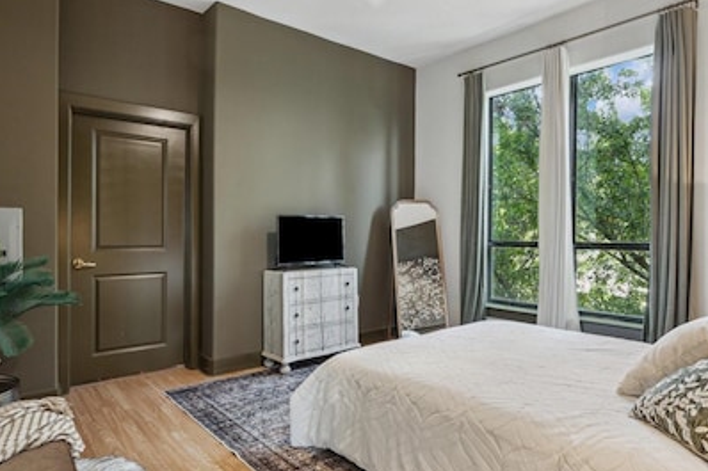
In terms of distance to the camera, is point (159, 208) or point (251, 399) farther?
point (159, 208)

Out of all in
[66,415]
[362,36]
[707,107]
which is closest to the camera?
[66,415]

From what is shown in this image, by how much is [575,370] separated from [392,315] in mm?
3070

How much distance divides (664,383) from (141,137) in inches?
144

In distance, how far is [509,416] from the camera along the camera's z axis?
1650 millimetres

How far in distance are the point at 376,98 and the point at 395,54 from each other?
497 mm

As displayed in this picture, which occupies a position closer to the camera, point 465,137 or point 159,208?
point 159,208

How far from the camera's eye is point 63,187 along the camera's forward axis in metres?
3.23

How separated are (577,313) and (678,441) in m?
2.51

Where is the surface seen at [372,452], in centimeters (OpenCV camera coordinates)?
(8, 97, 208)

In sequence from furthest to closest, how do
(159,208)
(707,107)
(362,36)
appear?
(362,36), (159,208), (707,107)

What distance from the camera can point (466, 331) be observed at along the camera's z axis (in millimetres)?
2843

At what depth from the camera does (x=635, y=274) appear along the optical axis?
3606 millimetres

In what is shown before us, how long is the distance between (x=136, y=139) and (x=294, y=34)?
1698 mm

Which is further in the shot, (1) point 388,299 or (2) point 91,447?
(1) point 388,299

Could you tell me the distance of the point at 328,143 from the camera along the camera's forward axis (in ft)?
14.8

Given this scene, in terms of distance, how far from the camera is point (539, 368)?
2.15m

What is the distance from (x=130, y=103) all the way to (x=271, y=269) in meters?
1.73

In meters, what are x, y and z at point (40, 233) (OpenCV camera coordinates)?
(-2.00, -0.01, 2.88)

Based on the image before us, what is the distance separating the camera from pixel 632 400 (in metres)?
1.77

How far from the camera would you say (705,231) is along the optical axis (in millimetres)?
3146

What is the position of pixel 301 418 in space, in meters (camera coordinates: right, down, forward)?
(-0.28, 0.96, 2.42)

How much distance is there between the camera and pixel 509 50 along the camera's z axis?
14.1 ft
